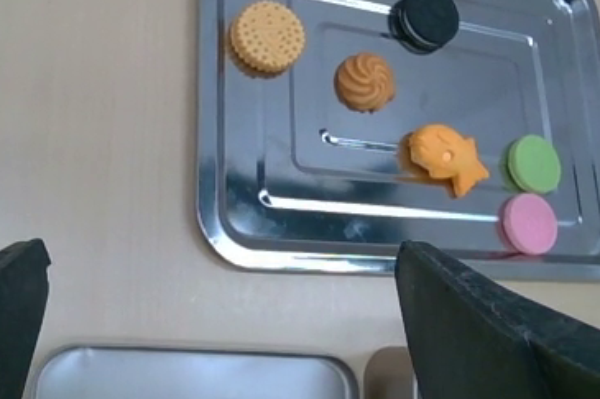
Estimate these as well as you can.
Operator: Reading the picture like a line of English text, which of the pink cookie at [531, 230] or the swirled orange cookie at [364, 82] would you reach last?
Robot: the pink cookie
Operator: If this image loads line by line from the top down, which of the pink cookie at [531, 230] or the swirled orange cookie at [364, 82] appears on screen first?
Robot: the swirled orange cookie
Operator: If you're looking at the pink cookie at [531, 230] in the image and want to look at the swirled orange cookie at [364, 82] next, which way do you shift your gaze, right or left?
Robot: left
